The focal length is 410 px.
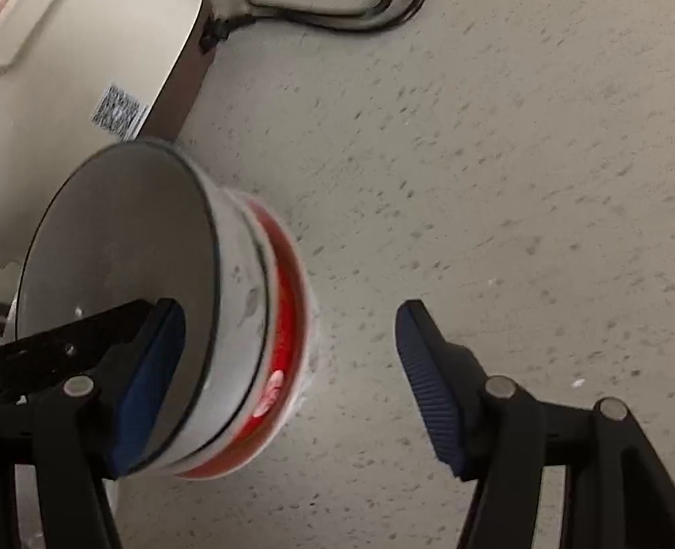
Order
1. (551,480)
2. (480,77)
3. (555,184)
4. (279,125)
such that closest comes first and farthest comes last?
1. (551,480)
2. (555,184)
3. (480,77)
4. (279,125)

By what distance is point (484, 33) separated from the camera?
177 millimetres

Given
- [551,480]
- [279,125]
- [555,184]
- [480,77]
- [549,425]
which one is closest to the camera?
[549,425]

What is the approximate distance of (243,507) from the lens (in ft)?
0.539

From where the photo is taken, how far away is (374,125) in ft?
0.625

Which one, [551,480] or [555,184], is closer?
[551,480]

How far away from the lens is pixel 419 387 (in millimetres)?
99

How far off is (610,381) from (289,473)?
131 mm

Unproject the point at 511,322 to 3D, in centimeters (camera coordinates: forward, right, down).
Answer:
(14.3, 6.5, 2.0)

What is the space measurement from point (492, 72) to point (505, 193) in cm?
6.5

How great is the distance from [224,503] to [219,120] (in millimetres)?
225

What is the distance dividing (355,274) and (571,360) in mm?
97

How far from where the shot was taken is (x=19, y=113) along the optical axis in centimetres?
14.5

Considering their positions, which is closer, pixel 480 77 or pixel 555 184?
pixel 555 184

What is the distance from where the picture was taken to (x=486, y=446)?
72mm

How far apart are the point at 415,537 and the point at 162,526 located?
0.444 feet

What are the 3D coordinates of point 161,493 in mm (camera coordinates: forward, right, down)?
(184, -89, 124)

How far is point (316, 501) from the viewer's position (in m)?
0.152

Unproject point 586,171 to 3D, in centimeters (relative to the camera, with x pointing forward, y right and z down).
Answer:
(14.2, 10.4, -3.7)

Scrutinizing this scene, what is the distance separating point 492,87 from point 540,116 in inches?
1.12

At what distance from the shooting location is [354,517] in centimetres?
14.4

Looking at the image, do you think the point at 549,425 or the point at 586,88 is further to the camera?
the point at 586,88

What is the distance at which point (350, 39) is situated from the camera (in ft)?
0.701
